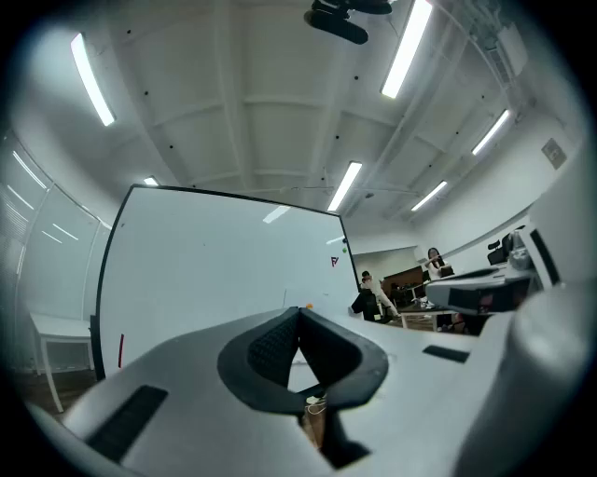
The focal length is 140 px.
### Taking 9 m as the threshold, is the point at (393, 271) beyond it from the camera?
no

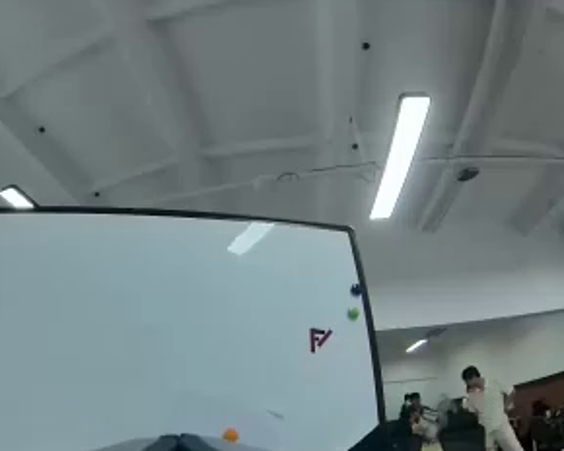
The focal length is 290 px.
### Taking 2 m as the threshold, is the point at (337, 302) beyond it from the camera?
no

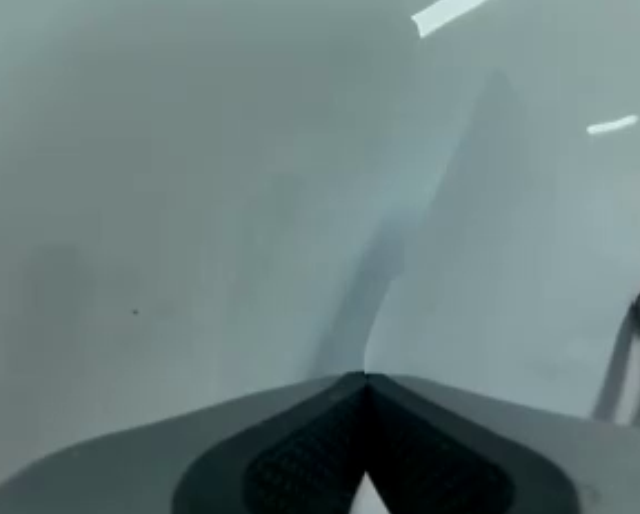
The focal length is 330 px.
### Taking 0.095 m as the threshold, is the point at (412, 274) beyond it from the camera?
yes

